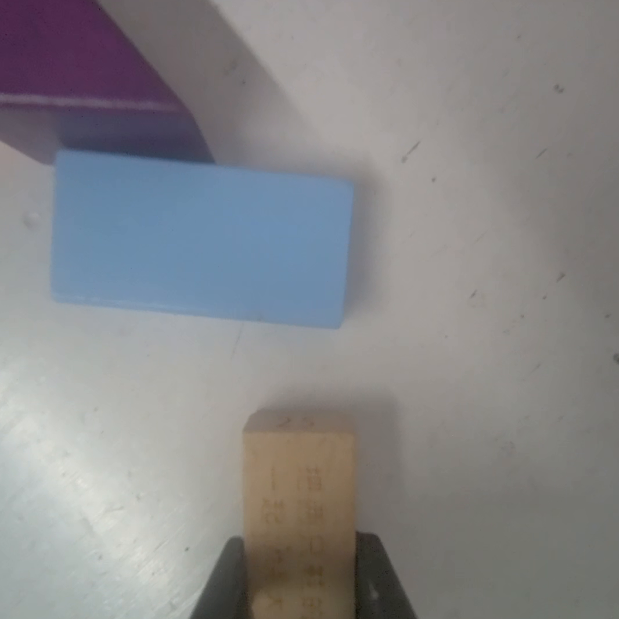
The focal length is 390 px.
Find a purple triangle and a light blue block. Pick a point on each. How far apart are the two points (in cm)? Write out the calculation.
Purple triangle: at (39, 70), depth ≈ 6.3 cm
Light blue block: at (202, 239), depth ≈ 7.6 cm
Offset in the image plane ≈ 3.4 cm
Depth offset = 7.6 − 6.3 = 1.3 cm
Distance = √(offset in the image plane² + depth offset²) = √(3.4² + 1.3²) = 3.6 cm
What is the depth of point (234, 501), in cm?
9.6
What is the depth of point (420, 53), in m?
0.090
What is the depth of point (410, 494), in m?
0.099
